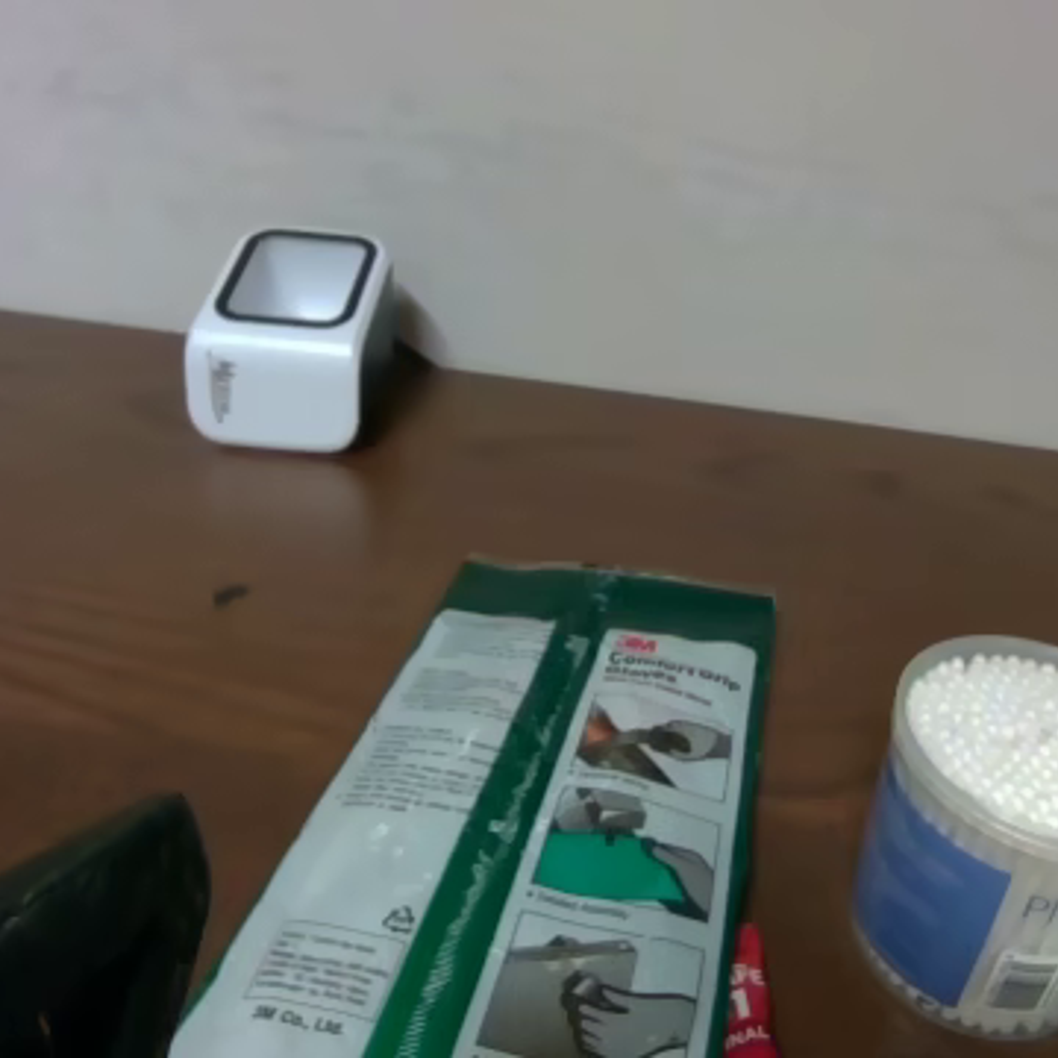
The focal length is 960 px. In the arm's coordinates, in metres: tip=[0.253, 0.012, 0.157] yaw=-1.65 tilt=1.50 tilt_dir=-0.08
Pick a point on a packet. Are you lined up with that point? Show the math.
Packet: at (495, 921)
Going straight down, the gripper lands: below the picture
Gap right in the picture ≈ -0.038 m
Gap up in the picture ≈ 0.106 m
Picture right, in the arm's axes = (cos(yaw), sin(yaw)) = (cos(-1.65), sin(-1.65)) = (-0.079, -0.997)
Picture up, in the arm's axes = (-sin(yaw), cos(yaw)) = (0.997, -0.079)
Move = gap right * picture right + gap up * picture up = -0.038 * (-0.079, -0.997) + 0.106 * (0.997, -0.079) = (0.109, 0.030) m
Target = tip + move = (0.253, 0.012) + (0.109, 0.030) = (0.362, 0.042) m
Length of the move = sqrt(0.109^2 + 0.030^2) = 0.113 m
Lined up (within 0.02 m)? 0.113 >= 0.02, so no
